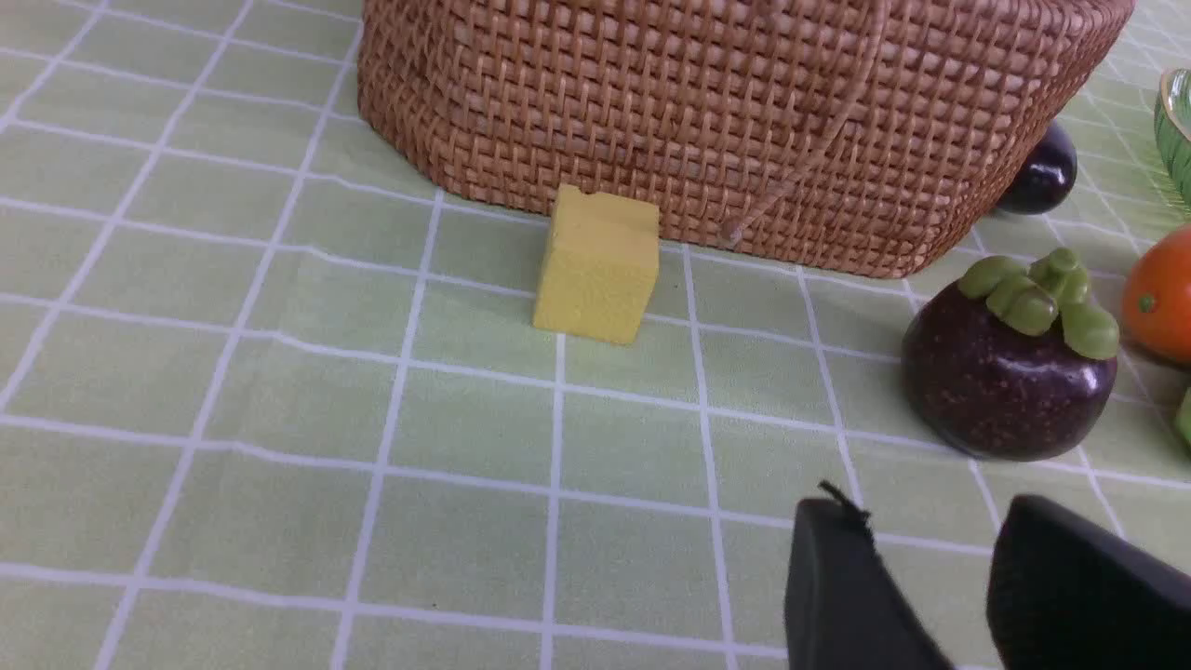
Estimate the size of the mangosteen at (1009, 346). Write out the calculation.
True size ≈ 6.8 cm
Opposite edges: (999, 256), (1022, 461)
Size in the image = √((1022 - 999)² + (461 - 256)²) = 206 px
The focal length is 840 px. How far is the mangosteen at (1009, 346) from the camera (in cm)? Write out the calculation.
Distance = focal length · true size / size in the image = 840 · 6.8 / 206 = 27.7 cm
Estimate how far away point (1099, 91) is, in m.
0.62
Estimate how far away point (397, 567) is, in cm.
21.6
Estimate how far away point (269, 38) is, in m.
0.37
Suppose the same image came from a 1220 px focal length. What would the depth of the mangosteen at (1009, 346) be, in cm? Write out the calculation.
Distance = focal length · true size / size in the image = 1220 · 6.8 / 206 = 40.3 cm
